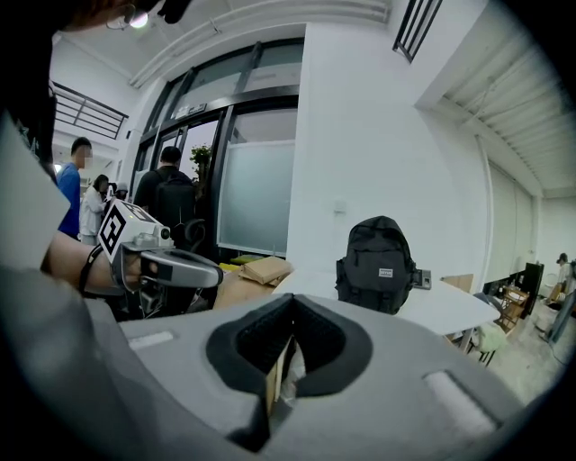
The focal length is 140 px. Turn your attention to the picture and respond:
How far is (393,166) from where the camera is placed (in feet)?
2.848

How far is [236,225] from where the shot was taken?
146.2 cm

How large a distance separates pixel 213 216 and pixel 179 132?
161.9cm

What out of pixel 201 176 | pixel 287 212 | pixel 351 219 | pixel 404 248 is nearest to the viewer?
pixel 404 248

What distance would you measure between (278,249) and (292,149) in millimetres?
1059

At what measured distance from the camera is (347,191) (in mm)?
937

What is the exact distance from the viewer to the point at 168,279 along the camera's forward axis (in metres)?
0.123

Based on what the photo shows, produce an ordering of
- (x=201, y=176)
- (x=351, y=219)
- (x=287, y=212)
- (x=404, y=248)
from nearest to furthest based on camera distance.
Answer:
(x=404, y=248), (x=351, y=219), (x=287, y=212), (x=201, y=176)

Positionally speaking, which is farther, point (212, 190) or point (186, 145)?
point (186, 145)

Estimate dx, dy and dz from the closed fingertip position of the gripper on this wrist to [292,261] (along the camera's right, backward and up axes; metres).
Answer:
(0.029, -0.903, -0.202)

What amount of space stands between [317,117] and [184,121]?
2068 mm

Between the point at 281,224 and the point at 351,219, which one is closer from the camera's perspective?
the point at 351,219

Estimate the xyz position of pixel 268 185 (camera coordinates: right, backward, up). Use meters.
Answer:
(-0.213, -1.367, 0.435)

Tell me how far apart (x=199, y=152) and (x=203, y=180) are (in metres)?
0.488

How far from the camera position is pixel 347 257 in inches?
20.40

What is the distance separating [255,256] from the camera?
4.698 feet

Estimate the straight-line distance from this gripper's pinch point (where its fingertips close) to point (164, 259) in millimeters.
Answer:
142

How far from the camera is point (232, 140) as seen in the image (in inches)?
57.93

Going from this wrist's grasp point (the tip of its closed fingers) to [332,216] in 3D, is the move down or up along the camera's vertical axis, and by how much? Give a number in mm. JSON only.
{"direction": "up", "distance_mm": 136}

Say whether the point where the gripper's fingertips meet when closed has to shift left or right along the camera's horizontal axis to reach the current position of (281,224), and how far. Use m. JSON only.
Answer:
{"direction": "left", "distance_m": 0.072}

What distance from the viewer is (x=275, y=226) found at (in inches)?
53.59

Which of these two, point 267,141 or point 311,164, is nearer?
point 311,164

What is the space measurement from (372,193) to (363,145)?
39.4 centimetres

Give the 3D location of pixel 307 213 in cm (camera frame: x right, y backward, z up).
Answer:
(13.4, -99.3, 10.4)

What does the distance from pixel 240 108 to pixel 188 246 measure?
5.841ft

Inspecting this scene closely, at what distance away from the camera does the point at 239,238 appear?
1.458 meters

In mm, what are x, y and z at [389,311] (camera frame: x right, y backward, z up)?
(386, -406, -322)
